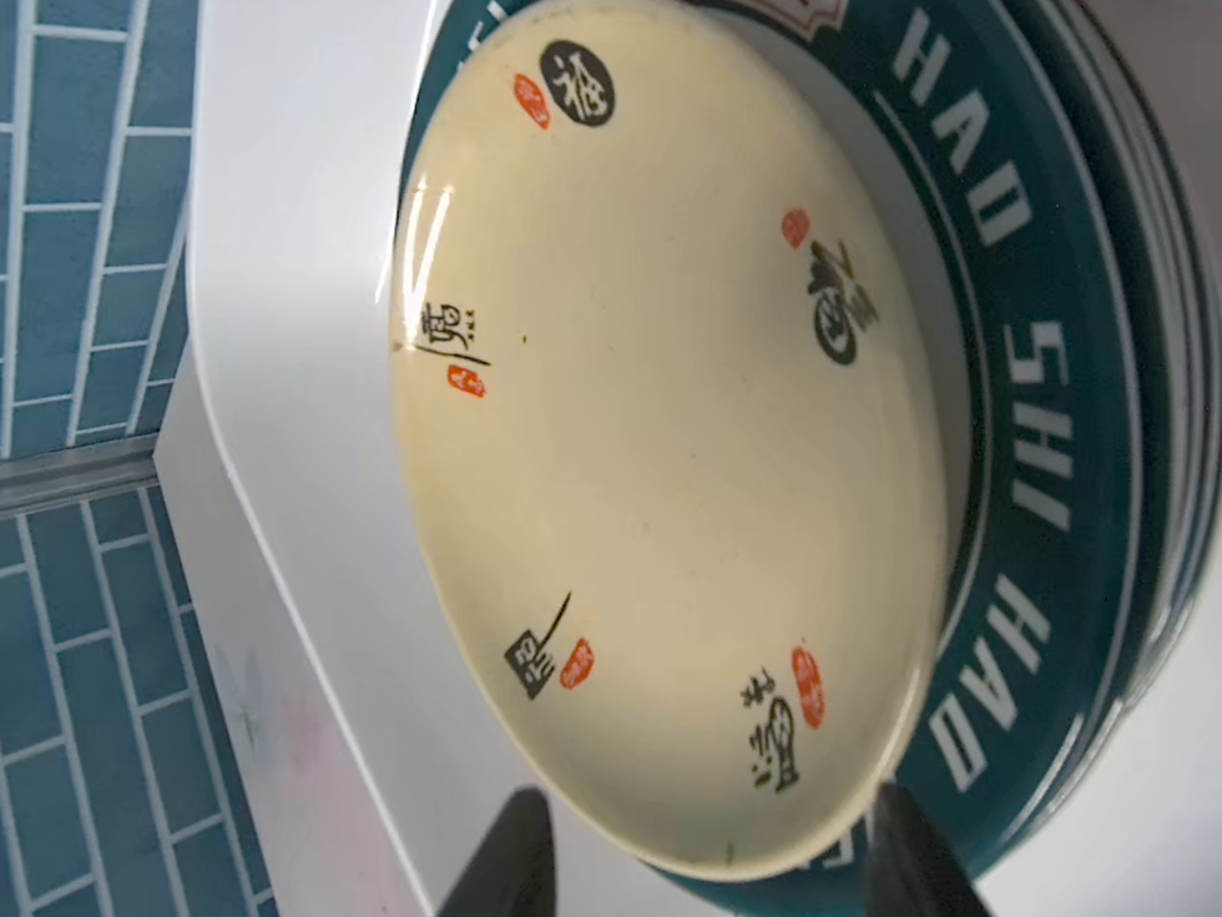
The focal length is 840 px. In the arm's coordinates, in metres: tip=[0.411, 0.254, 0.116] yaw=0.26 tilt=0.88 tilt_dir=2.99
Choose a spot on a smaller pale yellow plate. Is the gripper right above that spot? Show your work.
Smaller pale yellow plate: at (670, 447)
Going straight down, the gripper lands at: (865, 712)
Offset right in the picture ≈ -0.053 m
Offset up in the picture ≈ 0.023 m
Picture right, in the arm's axes = (cos(yaw), sin(yaw)) = (cos(0.26), sin(0.26)) = (0.966, 0.257)
Picture up, in the arm's axes = (-sin(yaw), cos(yaw)) = (-0.257, 0.966)
Move = offset right × picture right + offset up × picture up = -0.053 × (0.966, 0.257) + 0.023 × (-0.257, 0.966) = (-0.057, 0.009) m
New position = tip + move = (0.411, 0.254) + (-0.057, 0.009) = (0.354, 0.263) m
Length of the move = √((-0.057)² + 0.009²) = 0.058 m
Lined up (within 0.02 m)? 0.058 ≥ 0.02, so no
